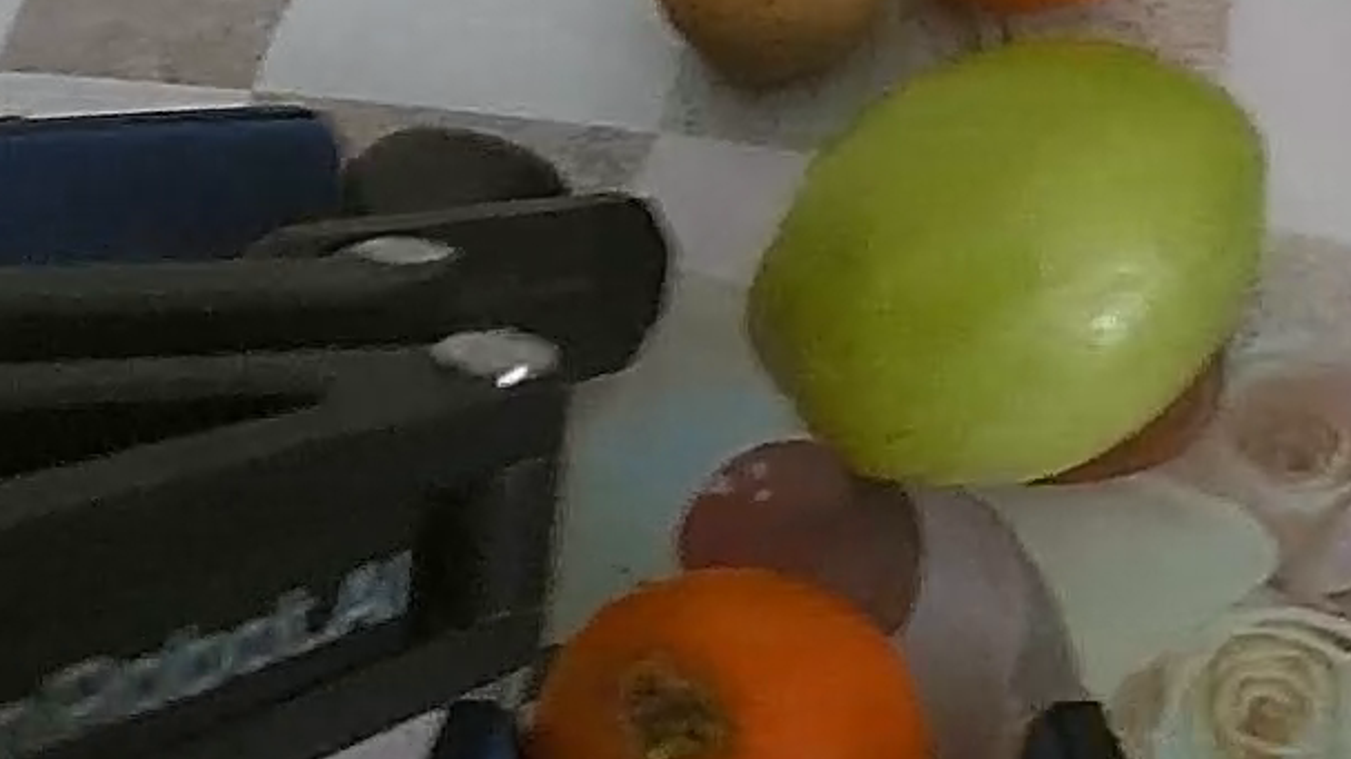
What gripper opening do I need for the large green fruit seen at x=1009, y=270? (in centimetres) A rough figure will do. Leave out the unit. 5
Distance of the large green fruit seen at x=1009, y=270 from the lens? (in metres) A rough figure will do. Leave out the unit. 0.11
